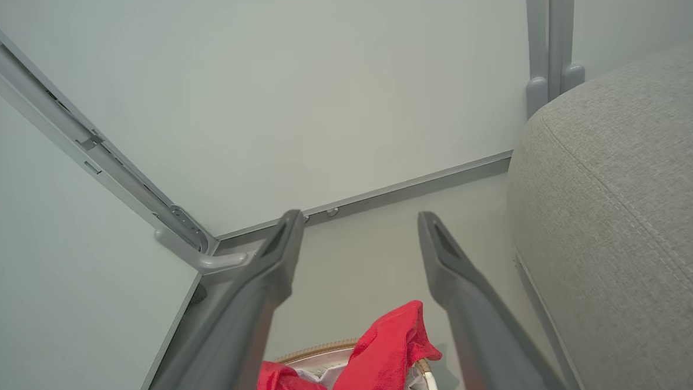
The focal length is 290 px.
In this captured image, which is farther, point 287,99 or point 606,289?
point 287,99

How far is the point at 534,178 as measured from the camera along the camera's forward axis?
0.331 meters

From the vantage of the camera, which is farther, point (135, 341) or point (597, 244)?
point (135, 341)

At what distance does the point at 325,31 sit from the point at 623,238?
52.3 cm

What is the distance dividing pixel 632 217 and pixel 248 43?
603 mm

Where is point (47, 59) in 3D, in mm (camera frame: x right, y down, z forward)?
(-595, -271, 546)

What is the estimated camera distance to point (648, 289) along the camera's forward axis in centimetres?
19.2

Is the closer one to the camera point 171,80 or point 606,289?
point 606,289

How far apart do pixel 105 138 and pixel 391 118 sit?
2.238 ft

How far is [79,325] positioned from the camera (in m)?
0.520

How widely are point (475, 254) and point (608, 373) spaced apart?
366 mm

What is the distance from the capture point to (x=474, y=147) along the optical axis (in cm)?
68.8

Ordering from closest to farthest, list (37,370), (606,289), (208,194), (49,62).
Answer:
1. (606,289)
2. (37,370)
3. (49,62)
4. (208,194)

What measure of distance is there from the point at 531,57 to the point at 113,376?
104.2 cm

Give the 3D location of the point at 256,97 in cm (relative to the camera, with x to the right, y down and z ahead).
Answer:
(-19.1, -20.8, 61.2)

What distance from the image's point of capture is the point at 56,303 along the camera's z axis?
0.499m

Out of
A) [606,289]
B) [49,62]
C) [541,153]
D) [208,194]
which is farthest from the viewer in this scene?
[208,194]

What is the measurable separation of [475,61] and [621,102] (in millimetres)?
334

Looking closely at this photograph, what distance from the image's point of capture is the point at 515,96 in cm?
60.4

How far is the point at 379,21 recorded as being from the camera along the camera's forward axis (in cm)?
51.3

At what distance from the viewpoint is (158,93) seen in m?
0.605

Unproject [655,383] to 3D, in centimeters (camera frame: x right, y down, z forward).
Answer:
(21.4, 13.1, 18.1)

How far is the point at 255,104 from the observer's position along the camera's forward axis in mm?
623
